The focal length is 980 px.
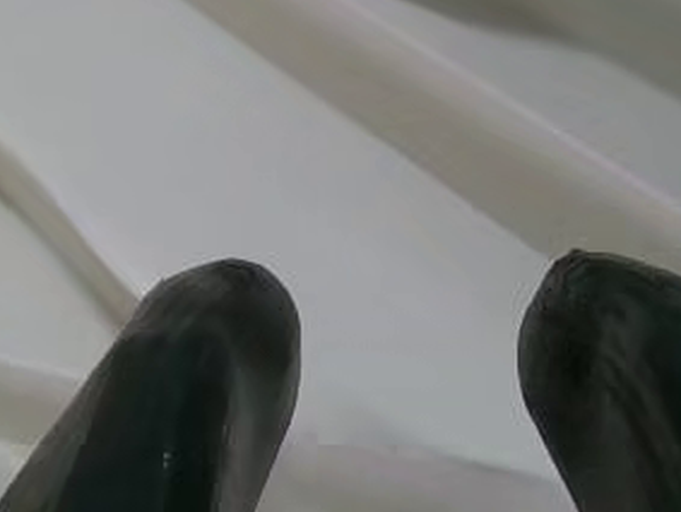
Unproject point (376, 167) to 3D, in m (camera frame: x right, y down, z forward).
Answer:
(0.007, -0.017, 0.184)

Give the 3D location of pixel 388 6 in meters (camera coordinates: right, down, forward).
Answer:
(0.011, -0.053, 0.209)

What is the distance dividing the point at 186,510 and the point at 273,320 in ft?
0.092

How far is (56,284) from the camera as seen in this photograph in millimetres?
171

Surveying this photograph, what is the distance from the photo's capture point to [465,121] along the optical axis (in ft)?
0.562

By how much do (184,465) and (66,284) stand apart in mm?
113

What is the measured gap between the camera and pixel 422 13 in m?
0.206

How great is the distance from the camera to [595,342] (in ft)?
0.271

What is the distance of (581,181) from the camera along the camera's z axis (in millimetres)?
159

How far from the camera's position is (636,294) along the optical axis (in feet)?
0.263

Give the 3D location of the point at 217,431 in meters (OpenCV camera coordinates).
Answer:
(-0.009, 0.012, 0.069)

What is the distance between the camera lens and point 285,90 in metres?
0.199

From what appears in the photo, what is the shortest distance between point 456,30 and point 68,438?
0.503 ft

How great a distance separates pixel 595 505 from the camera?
8.5 cm

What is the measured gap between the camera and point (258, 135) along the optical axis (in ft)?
0.631

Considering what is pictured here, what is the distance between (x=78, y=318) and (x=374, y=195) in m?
0.057
